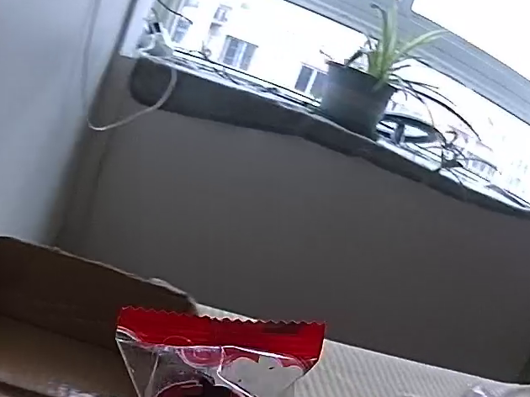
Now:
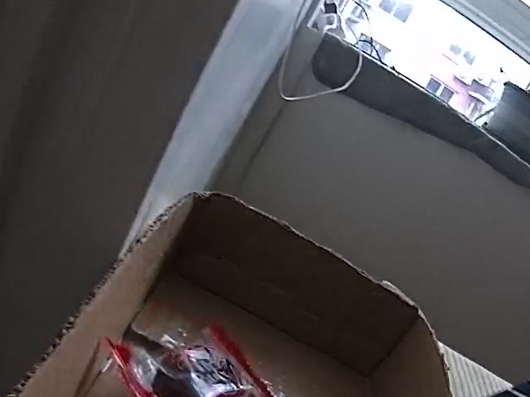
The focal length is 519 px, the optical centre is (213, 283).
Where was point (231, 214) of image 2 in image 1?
[11, 251]
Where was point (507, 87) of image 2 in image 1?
[329, 65]
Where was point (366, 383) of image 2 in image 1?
hidden
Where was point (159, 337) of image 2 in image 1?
out of view
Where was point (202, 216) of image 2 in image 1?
out of view
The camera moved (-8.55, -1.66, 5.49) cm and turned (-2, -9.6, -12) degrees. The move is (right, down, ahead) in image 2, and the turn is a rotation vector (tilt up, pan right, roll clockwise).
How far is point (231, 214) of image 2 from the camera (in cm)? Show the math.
Same point in image 1: (11, 251)
Lens distortion: too large to triangulate
Estimated depth ≈ 31.2 cm
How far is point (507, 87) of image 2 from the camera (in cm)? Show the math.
Same point in image 1: (329, 65)
Lens distortion: too large to triangulate
Estimated depth ≈ 79.8 cm
